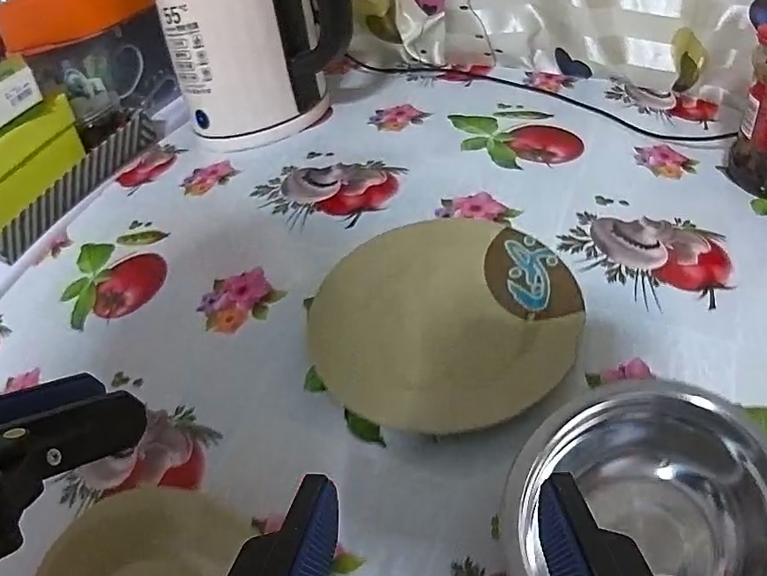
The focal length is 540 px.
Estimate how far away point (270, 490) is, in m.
0.25
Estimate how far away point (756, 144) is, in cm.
34.2
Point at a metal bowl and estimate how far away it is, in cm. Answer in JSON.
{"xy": [671, 466], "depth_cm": 22.0}
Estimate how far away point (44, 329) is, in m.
0.33
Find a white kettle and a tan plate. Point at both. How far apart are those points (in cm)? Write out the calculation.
White kettle: pixel (255, 16), depth ≈ 37.4 cm
Tan plate: pixel (450, 323), depth ≈ 29.5 cm
Difference across the image ≈ 30.6 cm
Depth difference = 37.4 − 29.5 = 7.9 cm
Total distance = √(difference across the image² + depth difference²) = √(30.6² + 7.9²) = 31.6 cm
